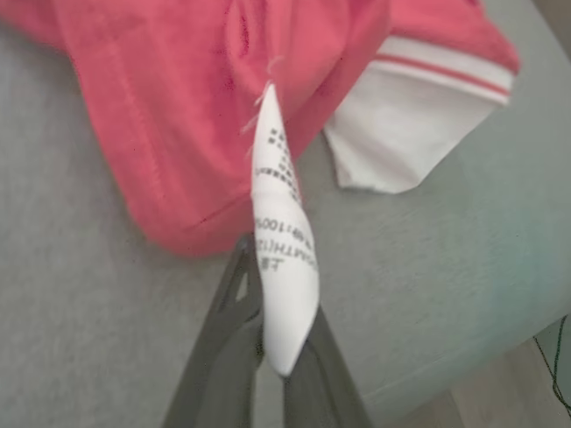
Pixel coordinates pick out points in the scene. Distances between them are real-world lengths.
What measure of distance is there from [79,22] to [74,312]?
0.11 m

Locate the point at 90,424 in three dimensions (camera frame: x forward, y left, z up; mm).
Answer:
(151, 70, -76)

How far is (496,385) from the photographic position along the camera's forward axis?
83.1 cm

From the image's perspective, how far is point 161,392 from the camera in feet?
0.55

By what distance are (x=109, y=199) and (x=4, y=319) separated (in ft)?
0.19

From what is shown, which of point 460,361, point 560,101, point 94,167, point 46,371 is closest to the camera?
point 46,371

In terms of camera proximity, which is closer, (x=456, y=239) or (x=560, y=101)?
(x=456, y=239)

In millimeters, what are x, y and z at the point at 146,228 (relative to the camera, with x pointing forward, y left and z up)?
(168, 55, -6)

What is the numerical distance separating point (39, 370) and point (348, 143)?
18.6cm

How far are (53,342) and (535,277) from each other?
348 millimetres

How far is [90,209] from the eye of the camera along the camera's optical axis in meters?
0.17

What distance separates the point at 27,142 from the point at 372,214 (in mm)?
185

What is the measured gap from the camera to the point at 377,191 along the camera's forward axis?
0.27 m

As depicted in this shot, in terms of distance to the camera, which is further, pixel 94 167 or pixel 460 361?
pixel 460 361

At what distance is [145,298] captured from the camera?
0.17 meters

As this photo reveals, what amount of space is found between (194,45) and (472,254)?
0.780ft

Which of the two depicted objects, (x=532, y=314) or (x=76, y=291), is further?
(x=532, y=314)

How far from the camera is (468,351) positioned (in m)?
0.29

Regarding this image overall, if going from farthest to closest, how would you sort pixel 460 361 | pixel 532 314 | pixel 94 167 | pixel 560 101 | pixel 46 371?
pixel 560 101 → pixel 532 314 → pixel 460 361 → pixel 94 167 → pixel 46 371

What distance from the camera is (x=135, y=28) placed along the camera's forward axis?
163 mm

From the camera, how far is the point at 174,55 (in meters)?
0.16

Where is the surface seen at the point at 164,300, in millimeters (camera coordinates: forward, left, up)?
(176, 50, -36)

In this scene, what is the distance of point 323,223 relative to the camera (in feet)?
0.78
